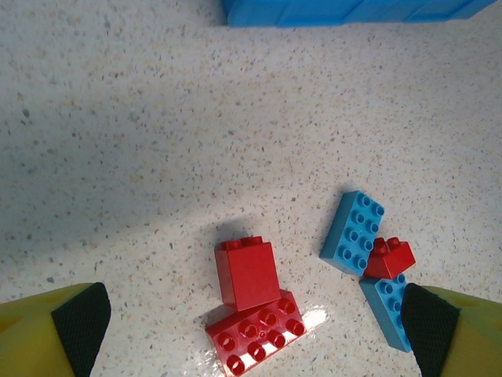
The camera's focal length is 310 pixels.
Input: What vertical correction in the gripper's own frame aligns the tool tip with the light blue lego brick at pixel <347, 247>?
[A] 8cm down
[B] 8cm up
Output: [A]
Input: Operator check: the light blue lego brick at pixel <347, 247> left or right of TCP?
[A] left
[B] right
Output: [B]
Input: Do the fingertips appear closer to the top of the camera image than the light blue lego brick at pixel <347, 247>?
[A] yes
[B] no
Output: [B]
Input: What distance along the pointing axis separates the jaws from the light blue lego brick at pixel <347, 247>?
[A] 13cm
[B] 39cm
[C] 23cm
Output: [A]
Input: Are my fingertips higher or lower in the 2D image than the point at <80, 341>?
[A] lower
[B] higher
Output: [B]
